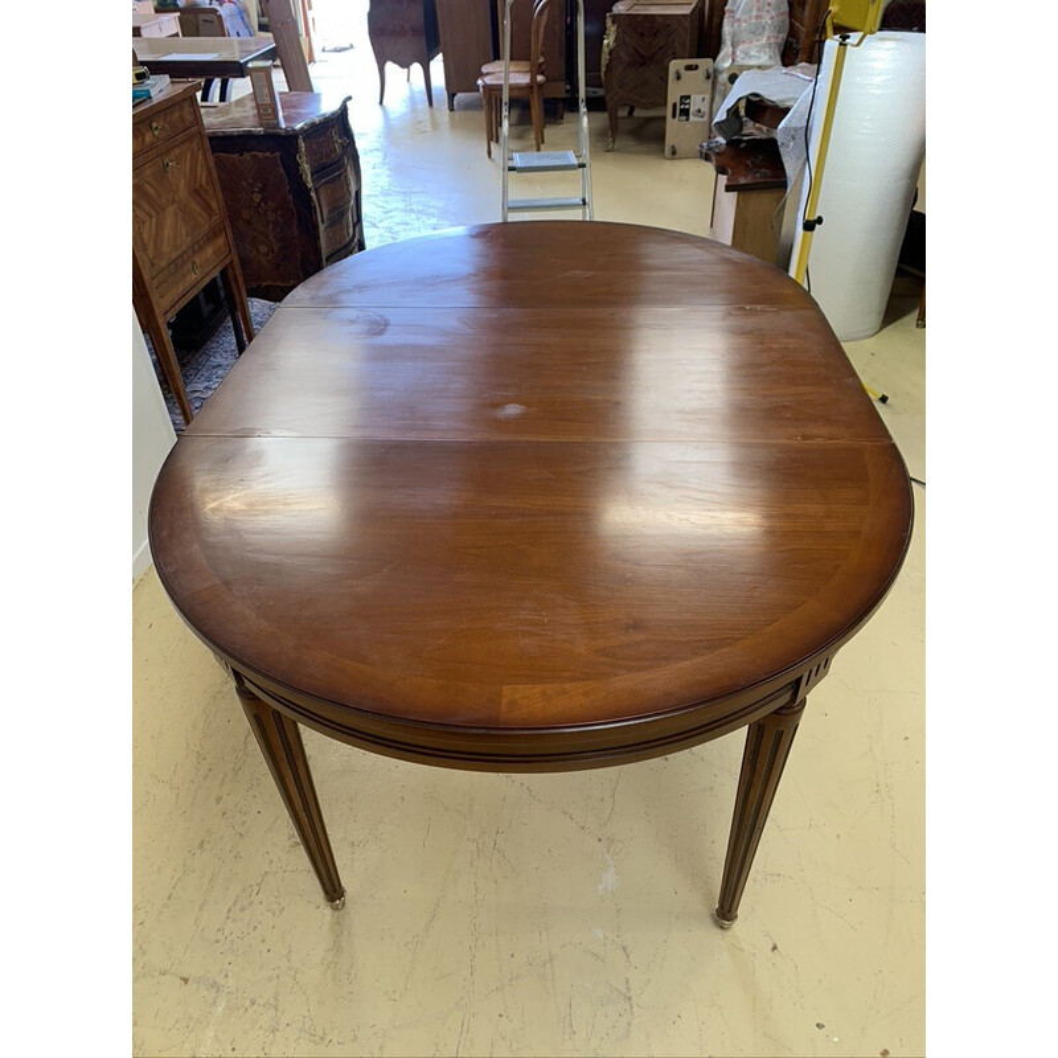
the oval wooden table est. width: 1.21 metres
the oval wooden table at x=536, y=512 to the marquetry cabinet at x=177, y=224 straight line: 1.78 metres
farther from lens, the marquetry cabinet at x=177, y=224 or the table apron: the marquetry cabinet
